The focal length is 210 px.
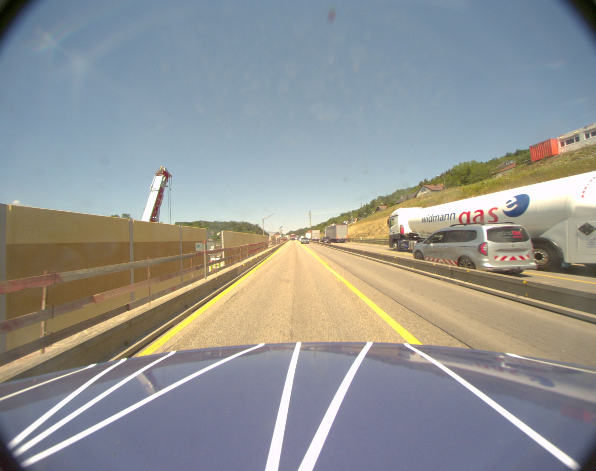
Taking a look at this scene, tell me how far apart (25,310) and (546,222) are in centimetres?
1797

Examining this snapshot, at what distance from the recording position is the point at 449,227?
39.7 feet

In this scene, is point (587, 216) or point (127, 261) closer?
point (587, 216)

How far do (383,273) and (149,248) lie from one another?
1330cm

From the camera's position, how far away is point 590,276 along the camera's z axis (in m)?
7.05

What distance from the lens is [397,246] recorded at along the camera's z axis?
18.2 metres

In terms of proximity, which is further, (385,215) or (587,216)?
(385,215)

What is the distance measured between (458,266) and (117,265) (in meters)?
15.2

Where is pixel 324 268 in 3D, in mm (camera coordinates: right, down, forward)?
(1274, 1569, 10715)

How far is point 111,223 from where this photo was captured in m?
10.2

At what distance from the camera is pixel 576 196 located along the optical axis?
22.0 ft

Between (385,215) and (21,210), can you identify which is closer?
(21,210)

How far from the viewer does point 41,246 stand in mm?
7359

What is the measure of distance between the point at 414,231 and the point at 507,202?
8192 millimetres

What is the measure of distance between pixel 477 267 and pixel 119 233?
15.5 m

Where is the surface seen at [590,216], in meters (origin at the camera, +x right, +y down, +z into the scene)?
(8.83, -0.63, 6.34)

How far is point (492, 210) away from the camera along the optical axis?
31.1ft

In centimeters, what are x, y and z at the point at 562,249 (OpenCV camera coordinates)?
(876, 40, 696)

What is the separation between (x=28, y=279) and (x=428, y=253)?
1486 cm

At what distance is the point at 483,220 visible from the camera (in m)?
9.89

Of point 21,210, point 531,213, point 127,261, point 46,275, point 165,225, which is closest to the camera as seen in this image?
point 21,210

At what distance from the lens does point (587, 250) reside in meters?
6.45

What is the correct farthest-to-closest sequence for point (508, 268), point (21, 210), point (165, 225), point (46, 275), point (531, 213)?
point (165, 225) > point (531, 213) > point (46, 275) > point (21, 210) > point (508, 268)
